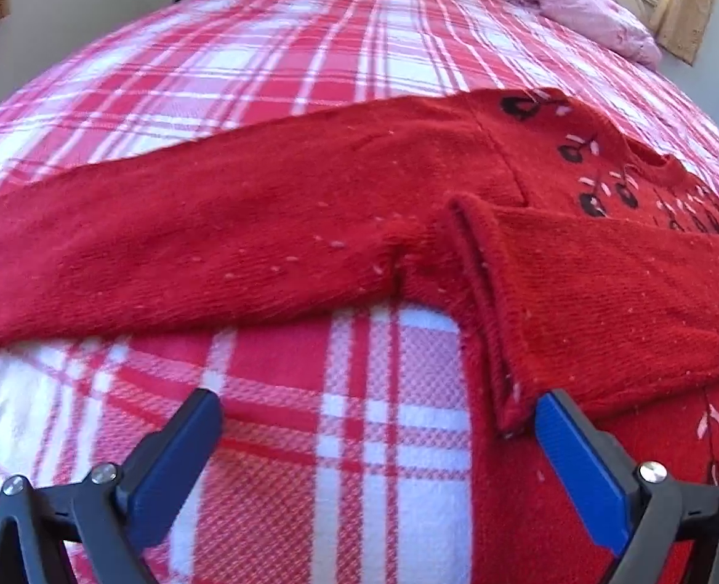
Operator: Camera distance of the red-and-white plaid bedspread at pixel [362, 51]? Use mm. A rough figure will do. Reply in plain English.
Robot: The distance from the camera to the red-and-white plaid bedspread at pixel [362, 51] comes out to 295 millimetres.
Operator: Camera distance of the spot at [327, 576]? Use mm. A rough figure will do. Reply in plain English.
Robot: The distance from the camera to the spot at [327, 576] comes out to 79 millimetres.
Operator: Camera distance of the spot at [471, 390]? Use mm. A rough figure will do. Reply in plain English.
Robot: The distance from the camera to the spot at [471, 390] comes out to 113 millimetres.
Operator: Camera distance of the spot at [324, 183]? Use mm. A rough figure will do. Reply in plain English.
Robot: The distance from the camera to the spot at [324, 183] comes out to 165 millimetres.
